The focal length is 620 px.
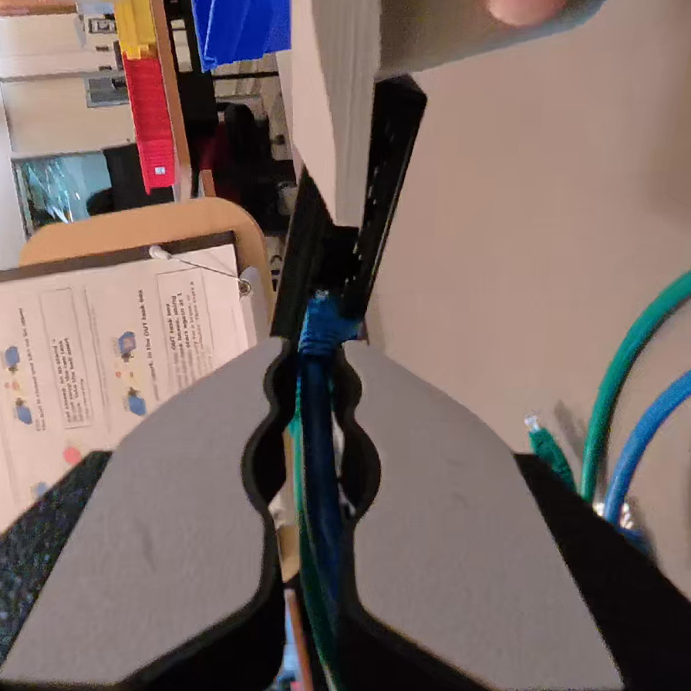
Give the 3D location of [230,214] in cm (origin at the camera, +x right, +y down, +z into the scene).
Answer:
(-9.7, -10.2, 51.1)

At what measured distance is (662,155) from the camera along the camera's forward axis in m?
0.213

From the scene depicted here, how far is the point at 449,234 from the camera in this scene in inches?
14.50

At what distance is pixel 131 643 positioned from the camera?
63 millimetres

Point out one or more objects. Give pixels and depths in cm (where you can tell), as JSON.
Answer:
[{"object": "switch", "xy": [332, 269], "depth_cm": 15.4}, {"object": "green cord", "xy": [308, 589]}, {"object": "blue cord", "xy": [319, 453]}, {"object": "loose green plug", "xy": [544, 441]}]

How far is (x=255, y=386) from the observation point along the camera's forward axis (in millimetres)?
109

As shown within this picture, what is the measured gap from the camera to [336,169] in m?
0.131

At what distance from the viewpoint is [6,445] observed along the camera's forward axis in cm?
58.6

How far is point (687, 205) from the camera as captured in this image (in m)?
0.205

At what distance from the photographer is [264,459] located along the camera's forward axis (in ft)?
0.317

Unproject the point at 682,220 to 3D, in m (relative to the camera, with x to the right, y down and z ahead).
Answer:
(0.105, -0.037, 0.208)
